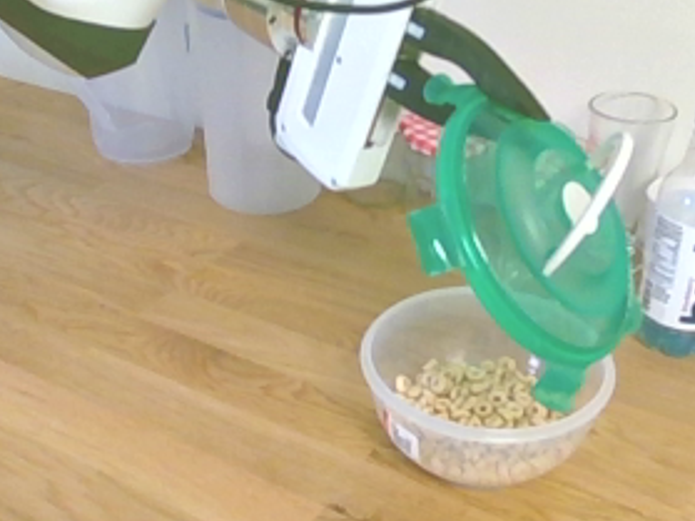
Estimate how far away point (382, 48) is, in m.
0.576
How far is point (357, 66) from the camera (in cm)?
59.0
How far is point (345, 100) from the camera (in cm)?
60.1
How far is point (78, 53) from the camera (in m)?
0.578
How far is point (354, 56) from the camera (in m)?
0.590
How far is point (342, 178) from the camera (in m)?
0.615
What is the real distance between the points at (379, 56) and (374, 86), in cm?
1.9
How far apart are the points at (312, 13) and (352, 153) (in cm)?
9.0
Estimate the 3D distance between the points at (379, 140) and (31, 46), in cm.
22.1
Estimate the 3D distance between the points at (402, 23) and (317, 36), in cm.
6.3
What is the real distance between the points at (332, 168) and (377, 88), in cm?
6.1
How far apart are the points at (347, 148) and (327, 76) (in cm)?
4.7
